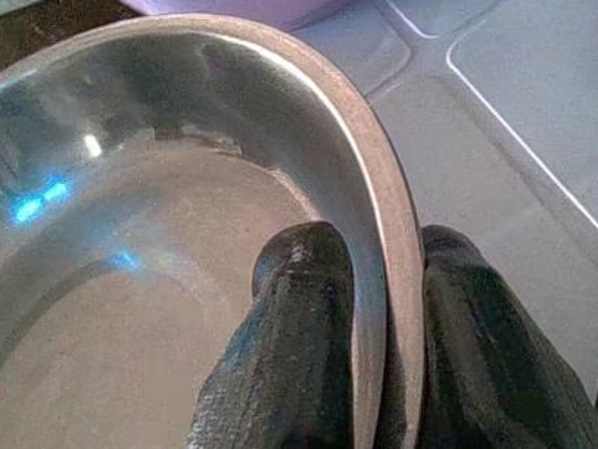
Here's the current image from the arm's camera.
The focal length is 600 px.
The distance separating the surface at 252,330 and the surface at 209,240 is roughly 8 cm.
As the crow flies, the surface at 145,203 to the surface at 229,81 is 5 cm.
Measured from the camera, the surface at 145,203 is 16 cm away.
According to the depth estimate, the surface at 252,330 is 7 cm from the camera.
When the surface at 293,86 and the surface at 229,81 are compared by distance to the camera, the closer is the surface at 293,86.
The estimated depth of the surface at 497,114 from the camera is 15 cm.
